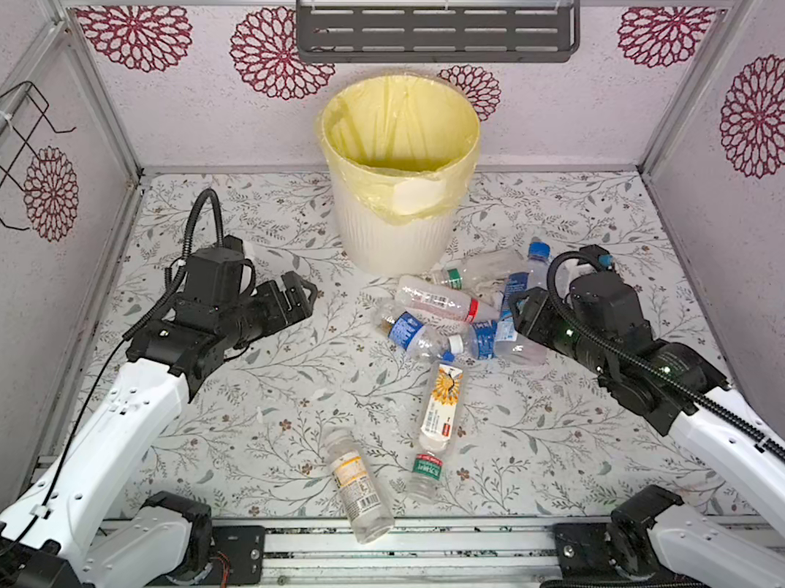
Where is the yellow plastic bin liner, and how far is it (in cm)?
(402, 146), 107.9 cm
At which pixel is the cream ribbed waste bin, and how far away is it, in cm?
(400, 188), 82.6 cm
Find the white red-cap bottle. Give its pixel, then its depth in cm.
(441, 296), 96.0 cm
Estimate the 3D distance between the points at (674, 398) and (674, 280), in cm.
62.7
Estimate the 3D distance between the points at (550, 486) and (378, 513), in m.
0.265
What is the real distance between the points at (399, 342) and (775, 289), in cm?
63.6
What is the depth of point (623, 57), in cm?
107.4
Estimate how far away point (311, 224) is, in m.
1.136
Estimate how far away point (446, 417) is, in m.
0.818
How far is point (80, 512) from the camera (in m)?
0.425
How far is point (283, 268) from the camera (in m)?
1.066
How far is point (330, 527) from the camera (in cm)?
78.6
